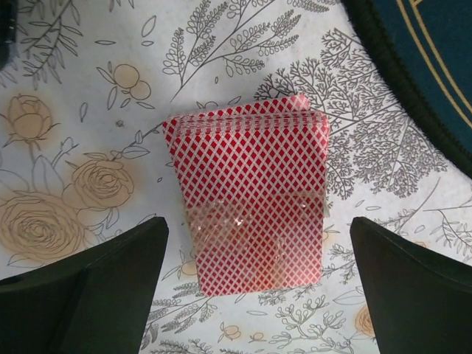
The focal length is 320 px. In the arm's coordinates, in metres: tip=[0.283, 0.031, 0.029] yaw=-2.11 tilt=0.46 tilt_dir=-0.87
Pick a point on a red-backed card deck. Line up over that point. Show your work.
Red-backed card deck: at (247, 149)
Spot straight below the gripper: (260, 220)
Error right in the image ≈ -0.005 m
Error up in the image ≈ 0.036 m
Image right, in the arm's axes = (cos(yaw), sin(yaw)) = (cos(-2.11), sin(-2.11)) = (-0.513, -0.858)
Image up, in the arm's axes = (-sin(yaw), cos(yaw)) = (0.858, -0.513)
Move = error right × image right + error up × image up = -0.005 × (-0.513, -0.858) + 0.036 × (0.858, -0.513) = (0.033, -0.014) m
Goal = tip + move = (0.283, 0.031) + (0.033, -0.014) = (0.316, 0.017) m
Length of the move = √(0.033² + (-0.014)²) = 0.036 m
Lined up to begin with (within 0.02 m)? 0.036 ≥ 0.02, so no
